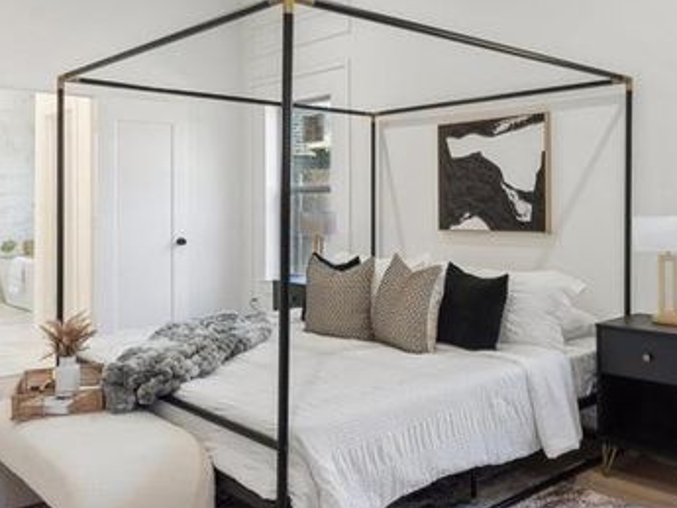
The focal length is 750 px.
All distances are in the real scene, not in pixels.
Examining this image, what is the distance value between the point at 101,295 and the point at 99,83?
278 centimetres

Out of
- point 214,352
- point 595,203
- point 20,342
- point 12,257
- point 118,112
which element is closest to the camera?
point 214,352

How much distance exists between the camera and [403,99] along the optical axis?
5041 millimetres

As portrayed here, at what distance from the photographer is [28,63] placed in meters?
5.51

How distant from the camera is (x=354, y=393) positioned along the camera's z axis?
2840mm

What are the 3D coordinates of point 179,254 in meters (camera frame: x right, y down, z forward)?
(-1.30, -0.03, 6.47)

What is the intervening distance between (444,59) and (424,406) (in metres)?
2.66

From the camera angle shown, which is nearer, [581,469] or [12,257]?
[581,469]

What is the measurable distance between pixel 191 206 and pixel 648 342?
4.28 metres

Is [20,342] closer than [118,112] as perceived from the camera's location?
No

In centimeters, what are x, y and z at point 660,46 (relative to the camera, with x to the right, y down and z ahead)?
(161, -104, 354)

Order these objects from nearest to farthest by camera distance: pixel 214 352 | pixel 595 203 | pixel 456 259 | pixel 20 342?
pixel 214 352 < pixel 595 203 < pixel 456 259 < pixel 20 342

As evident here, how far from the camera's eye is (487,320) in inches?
140

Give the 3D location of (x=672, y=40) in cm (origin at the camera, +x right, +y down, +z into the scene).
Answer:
(165, -106, 349)

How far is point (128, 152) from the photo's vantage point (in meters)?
6.15

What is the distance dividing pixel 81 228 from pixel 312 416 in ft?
13.6

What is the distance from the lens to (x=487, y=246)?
4501 mm

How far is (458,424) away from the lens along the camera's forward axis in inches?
115

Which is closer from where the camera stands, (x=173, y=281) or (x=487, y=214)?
(x=487, y=214)

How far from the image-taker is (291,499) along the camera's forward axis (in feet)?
8.19

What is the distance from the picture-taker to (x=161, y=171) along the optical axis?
6.33 meters

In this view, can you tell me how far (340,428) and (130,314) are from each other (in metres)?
4.06

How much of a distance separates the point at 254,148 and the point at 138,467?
175 inches
